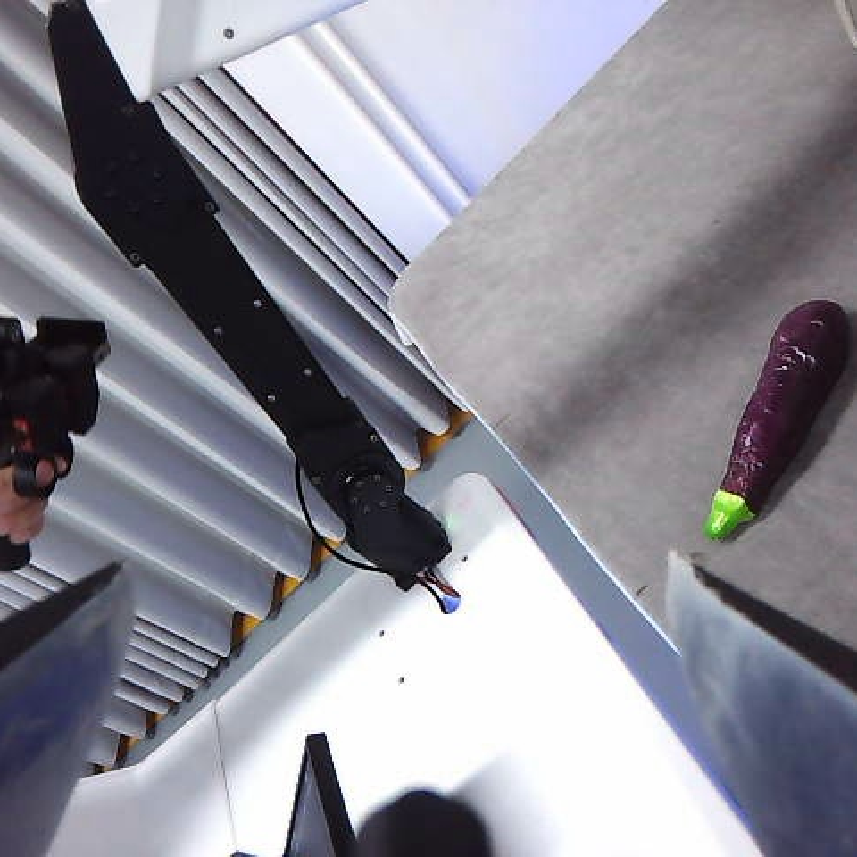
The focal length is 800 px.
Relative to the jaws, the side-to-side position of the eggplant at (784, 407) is 0.229 meters right.
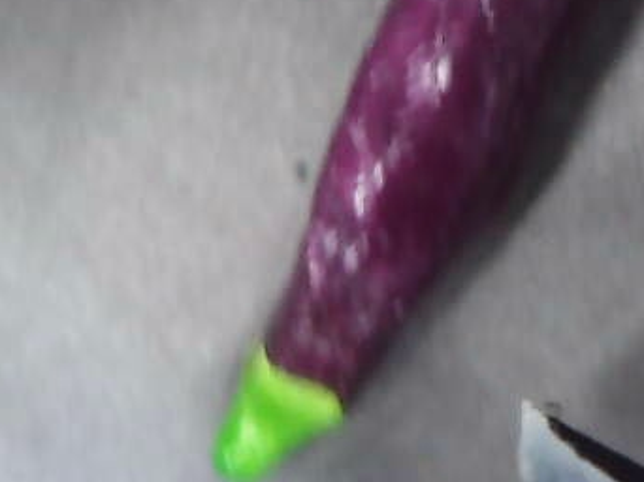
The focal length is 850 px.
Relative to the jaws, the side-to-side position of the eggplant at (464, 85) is 0.037 meters right.
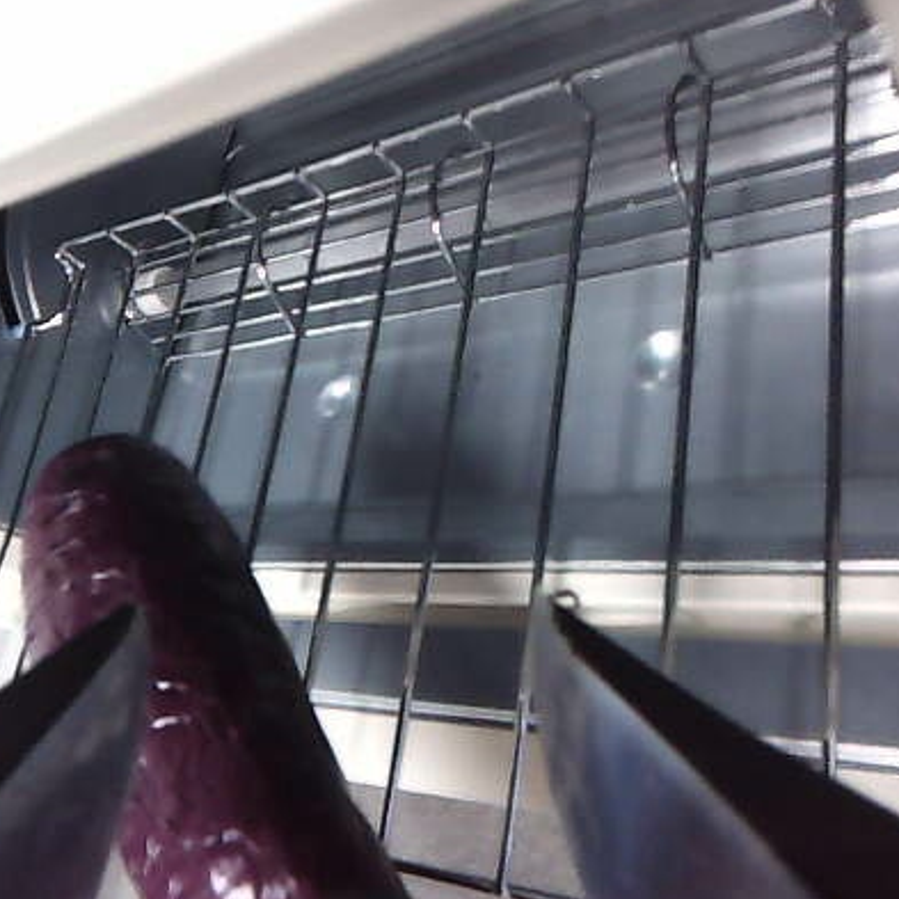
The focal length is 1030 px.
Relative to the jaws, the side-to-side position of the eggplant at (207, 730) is 0.021 meters left.
